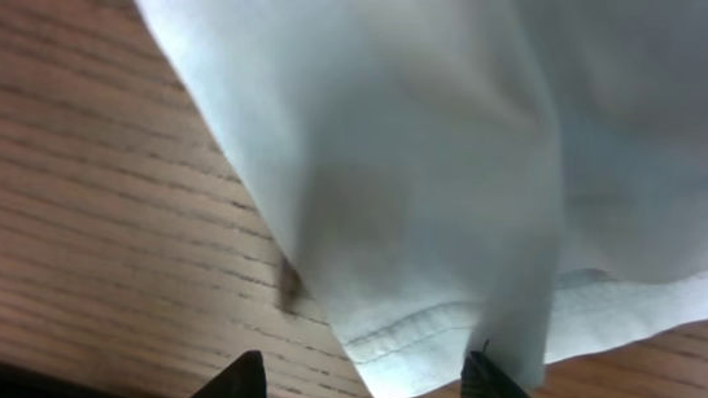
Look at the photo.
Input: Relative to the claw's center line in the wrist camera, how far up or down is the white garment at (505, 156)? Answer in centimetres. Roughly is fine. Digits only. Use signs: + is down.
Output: -5
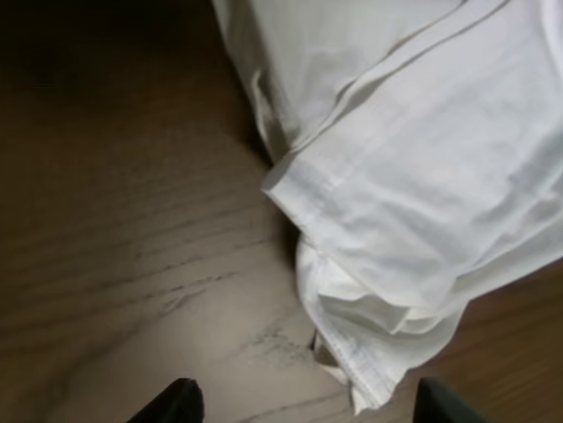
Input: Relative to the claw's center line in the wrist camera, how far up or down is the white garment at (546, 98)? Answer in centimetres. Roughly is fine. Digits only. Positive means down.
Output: -4
